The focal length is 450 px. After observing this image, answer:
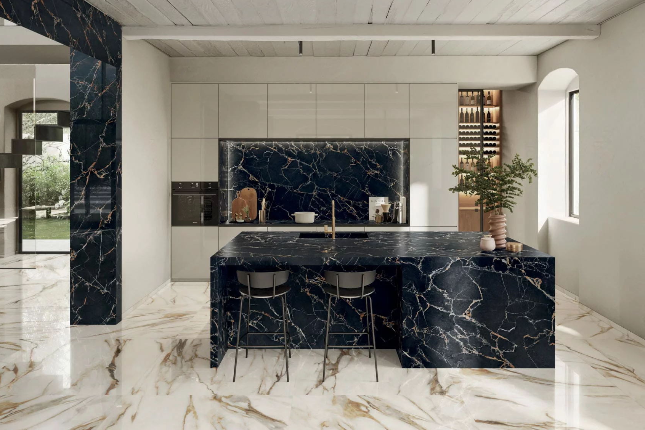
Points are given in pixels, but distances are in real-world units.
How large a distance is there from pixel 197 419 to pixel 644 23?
14.0 feet

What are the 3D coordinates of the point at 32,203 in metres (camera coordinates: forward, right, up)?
(4.62, -2.92, 0.12)

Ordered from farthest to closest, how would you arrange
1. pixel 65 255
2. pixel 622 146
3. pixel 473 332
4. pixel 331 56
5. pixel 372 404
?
pixel 65 255
pixel 331 56
pixel 622 146
pixel 473 332
pixel 372 404

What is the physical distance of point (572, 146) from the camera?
206 inches

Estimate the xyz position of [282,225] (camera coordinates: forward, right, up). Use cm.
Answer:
(542, -48, -12)

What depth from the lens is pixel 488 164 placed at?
10.3 feet

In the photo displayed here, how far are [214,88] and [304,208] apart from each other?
1.82 metres

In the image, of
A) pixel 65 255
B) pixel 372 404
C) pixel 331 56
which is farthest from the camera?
pixel 65 255

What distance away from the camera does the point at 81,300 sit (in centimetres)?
409

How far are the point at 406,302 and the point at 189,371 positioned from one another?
1553 mm

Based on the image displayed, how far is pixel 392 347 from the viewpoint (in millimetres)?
3493

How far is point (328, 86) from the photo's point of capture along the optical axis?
17.7 ft

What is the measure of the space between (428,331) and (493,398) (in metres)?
0.60

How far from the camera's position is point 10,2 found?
283 centimetres

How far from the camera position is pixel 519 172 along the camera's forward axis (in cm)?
313

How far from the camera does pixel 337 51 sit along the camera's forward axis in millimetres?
5139

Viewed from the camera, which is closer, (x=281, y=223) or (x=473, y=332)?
(x=473, y=332)

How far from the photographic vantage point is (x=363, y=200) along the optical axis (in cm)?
582

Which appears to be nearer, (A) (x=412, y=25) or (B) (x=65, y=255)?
(A) (x=412, y=25)

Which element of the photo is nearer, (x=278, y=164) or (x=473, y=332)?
(x=473, y=332)

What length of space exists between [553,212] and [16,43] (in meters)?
6.25

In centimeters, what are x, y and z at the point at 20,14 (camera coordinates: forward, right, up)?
(293, -193, 128)

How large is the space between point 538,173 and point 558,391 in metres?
3.19
